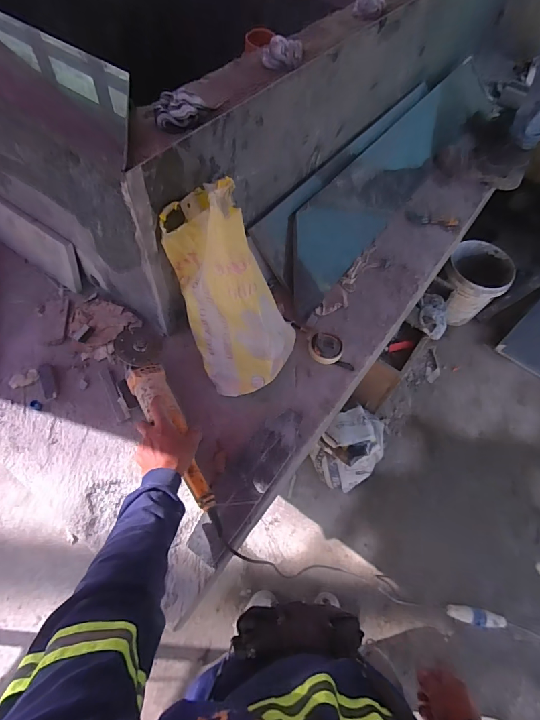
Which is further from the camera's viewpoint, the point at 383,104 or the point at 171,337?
the point at 383,104

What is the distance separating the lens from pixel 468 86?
1482 millimetres

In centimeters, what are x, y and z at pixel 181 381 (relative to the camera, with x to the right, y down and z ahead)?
(-19.5, 4.6, 82.9)

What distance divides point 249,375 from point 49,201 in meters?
0.538

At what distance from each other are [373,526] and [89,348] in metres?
1.177

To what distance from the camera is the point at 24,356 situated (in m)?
0.848

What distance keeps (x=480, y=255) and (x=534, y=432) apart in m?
0.863

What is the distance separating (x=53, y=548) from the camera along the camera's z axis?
52.42 inches

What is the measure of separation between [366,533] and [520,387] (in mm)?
1003

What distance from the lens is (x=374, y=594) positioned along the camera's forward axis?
4.280 feet

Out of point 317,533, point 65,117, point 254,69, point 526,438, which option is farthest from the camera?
point 526,438

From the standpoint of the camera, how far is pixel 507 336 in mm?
1853

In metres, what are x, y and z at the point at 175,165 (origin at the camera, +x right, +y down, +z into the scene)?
(-0.153, -0.314, 0.608)

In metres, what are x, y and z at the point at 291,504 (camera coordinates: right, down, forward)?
(0.081, 0.554, 1.448)

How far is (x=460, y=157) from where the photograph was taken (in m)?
1.286

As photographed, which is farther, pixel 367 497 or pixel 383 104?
pixel 367 497

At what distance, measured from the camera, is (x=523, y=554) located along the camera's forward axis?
1.410 m

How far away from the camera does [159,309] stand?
31.96 inches

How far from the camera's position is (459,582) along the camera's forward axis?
1.359 meters

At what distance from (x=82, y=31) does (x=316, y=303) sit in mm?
1706

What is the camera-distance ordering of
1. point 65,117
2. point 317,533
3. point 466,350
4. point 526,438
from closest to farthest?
point 65,117
point 317,533
point 526,438
point 466,350

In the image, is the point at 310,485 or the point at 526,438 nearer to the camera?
the point at 310,485

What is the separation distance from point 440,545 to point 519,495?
1.363 feet
